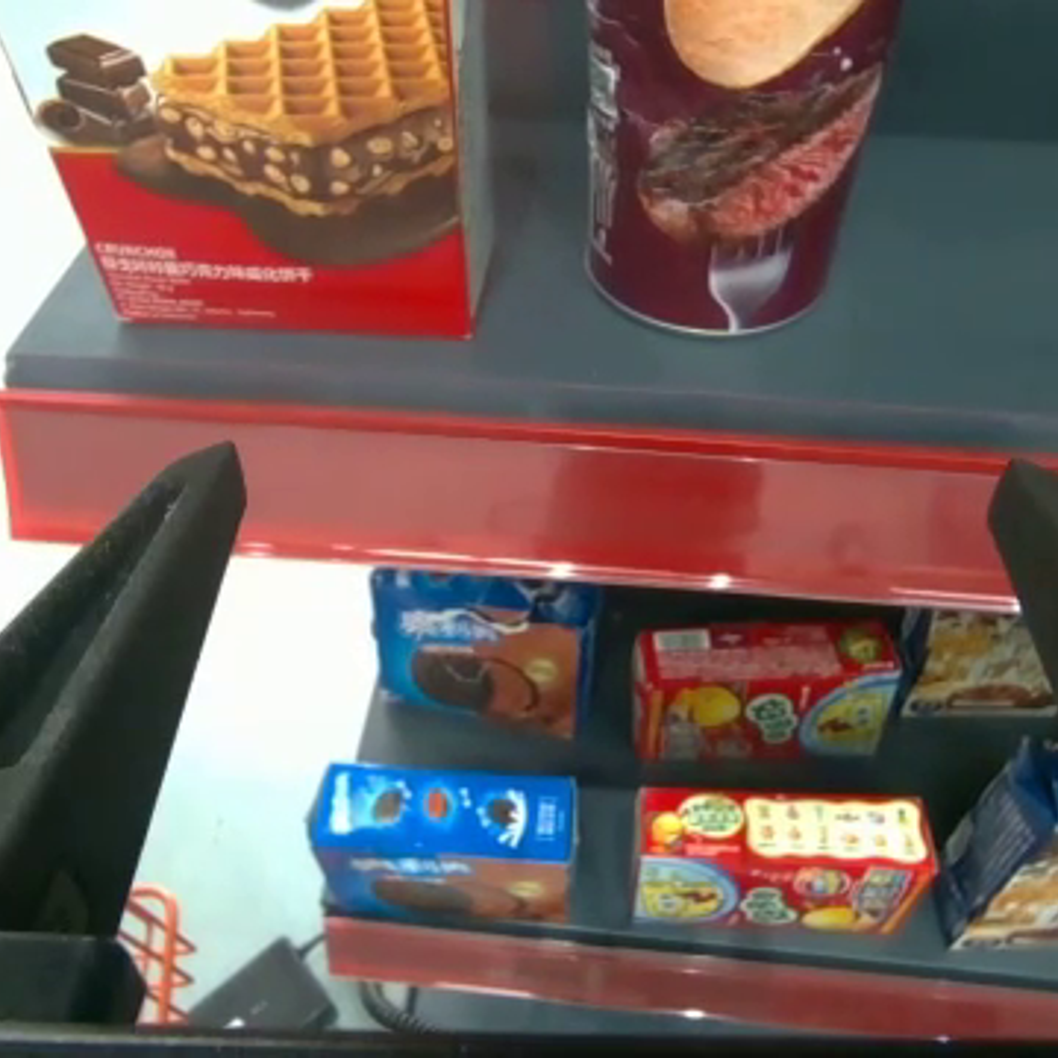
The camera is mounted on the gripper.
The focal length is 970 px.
Question: If the orange box near x=812, y=862 must end up exactly halfway across the photo, which way does it travel, right or left?
Answer: Left.

Question: Which way, right or left, should the orange box near x=812, y=862 be pushed, as seen from the camera, to bring it to the middle of the picture?
Answer: Left.

